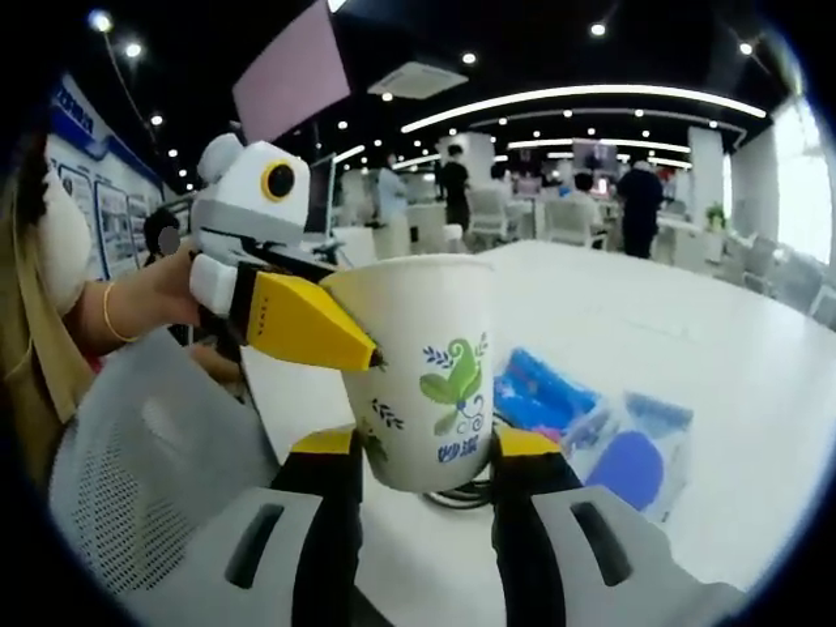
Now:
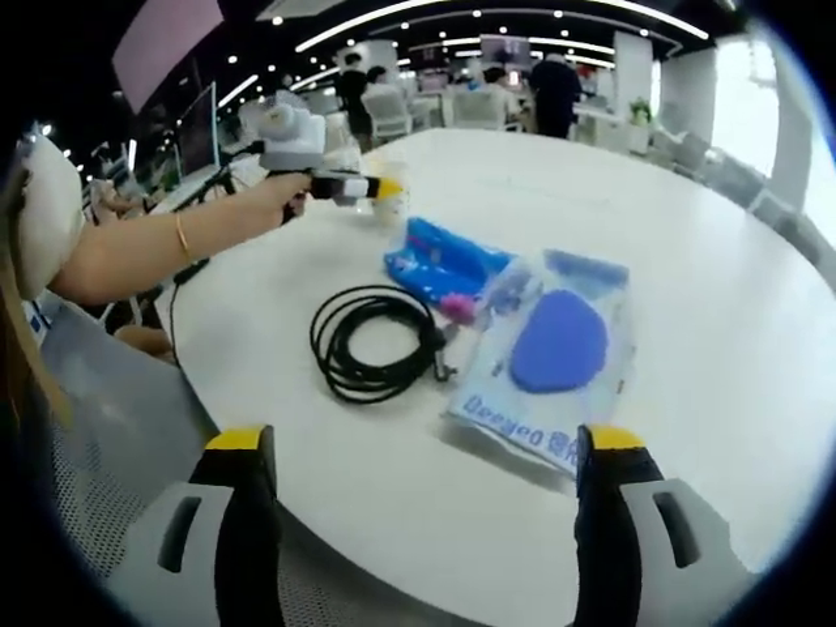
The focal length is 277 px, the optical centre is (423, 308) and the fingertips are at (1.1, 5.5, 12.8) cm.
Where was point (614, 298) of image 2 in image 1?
[676, 439]
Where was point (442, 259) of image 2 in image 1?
[538, 392]
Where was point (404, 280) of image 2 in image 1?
[501, 405]
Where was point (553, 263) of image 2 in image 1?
[631, 405]
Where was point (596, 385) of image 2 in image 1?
[645, 515]
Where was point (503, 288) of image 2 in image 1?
[586, 426]
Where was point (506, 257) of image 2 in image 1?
[592, 397]
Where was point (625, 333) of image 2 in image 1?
[678, 471]
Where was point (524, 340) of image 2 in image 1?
[596, 473]
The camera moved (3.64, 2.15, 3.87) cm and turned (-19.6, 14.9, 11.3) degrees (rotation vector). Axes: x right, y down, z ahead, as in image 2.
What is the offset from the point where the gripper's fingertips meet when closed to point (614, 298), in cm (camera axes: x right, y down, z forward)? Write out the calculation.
Match in image 1: (676, 439)
Lens distortion: too large to triangulate
Estimated depth ≈ 21.9 cm
Right of the camera ≈ 18.2 cm
Down from the camera ≈ -1.0 cm
Offset = (right, down, depth) − fingertips = (18.2, -1.0, 21.9) − (1.1, 5.5, 12.8) = (17.1, -6.5, 9.1) cm
Between the fingers? no
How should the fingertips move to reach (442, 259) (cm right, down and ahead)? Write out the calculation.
Match in image 1: (538, 392)
Lens distortion: too large to triangulate
Estimated depth ≈ 28.5 cm
Right of the camera = (x − centre x) × depth ÷ focal length = (442 − 423) × 28.5 ÷ 277 = 2.0 cm
Down from the camera = (y − centre y) × depth ÷ focal length = (259 − 308) × 28.5 ÷ 277 = -5.0 cm
Offset = (right, down, depth) − fingertips = (2.0, -5.0, 28.5) − (1.1, 5.5, 12.8) = (0.9, -10.5, 15.7) cm
Between the fingers? no
